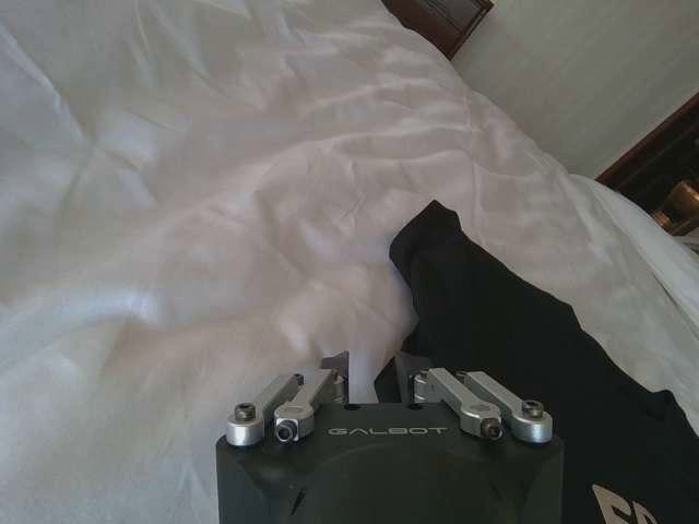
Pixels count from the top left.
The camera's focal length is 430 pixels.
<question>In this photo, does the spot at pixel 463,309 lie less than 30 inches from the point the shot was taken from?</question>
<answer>yes</answer>
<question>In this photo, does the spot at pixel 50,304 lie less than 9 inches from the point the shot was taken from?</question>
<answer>yes</answer>
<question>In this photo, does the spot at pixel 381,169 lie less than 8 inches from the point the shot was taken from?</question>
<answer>no</answer>
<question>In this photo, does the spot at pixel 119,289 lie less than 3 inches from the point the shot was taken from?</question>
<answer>no</answer>
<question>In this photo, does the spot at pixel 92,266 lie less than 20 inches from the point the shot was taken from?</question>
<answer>yes</answer>
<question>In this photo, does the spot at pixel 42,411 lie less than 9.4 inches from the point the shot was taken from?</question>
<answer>yes</answer>
